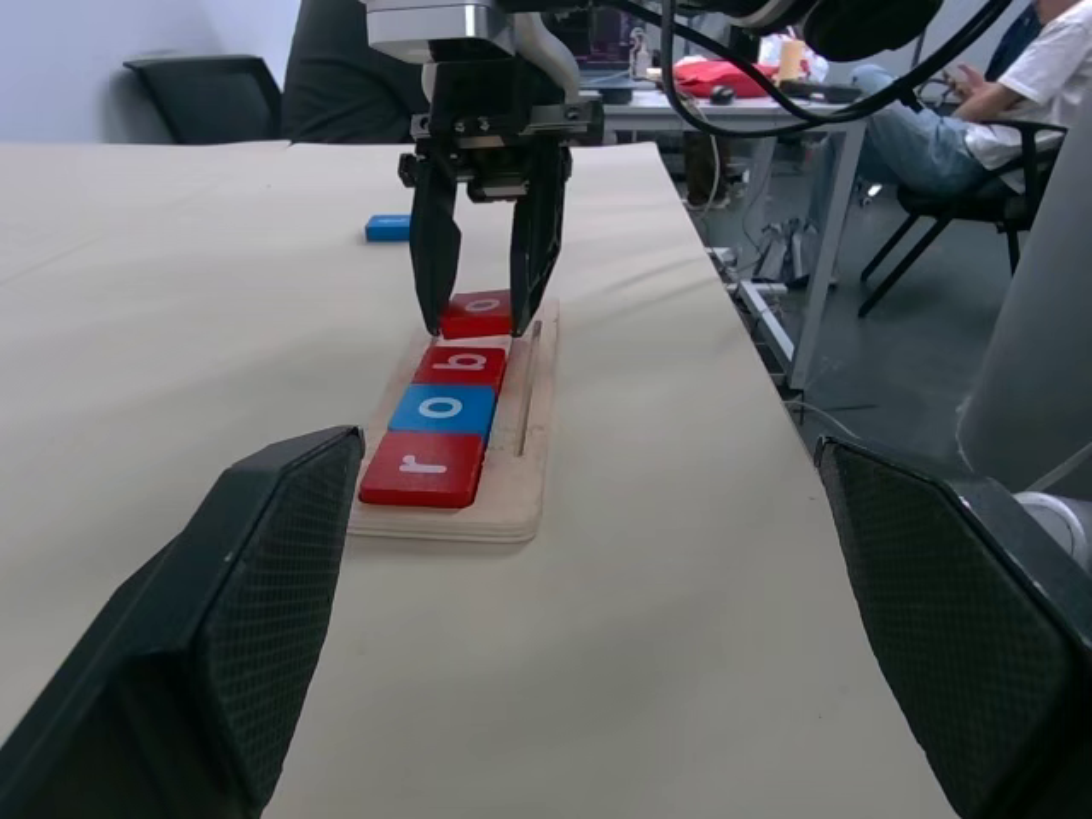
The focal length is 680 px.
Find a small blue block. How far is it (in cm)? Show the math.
Location: (430, 408)
Opposite edges: (397, 405), (491, 412)
Apparent size = √((491 - 397)² + (412 - 405)²) = 94 px
Real size ≈ 3.0 cm
Depth = focal length · real size / apparent size = 680 · 3.0 / 94 = 21.7 cm
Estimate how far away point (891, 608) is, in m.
0.08
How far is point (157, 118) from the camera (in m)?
1.00
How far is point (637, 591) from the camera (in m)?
0.17
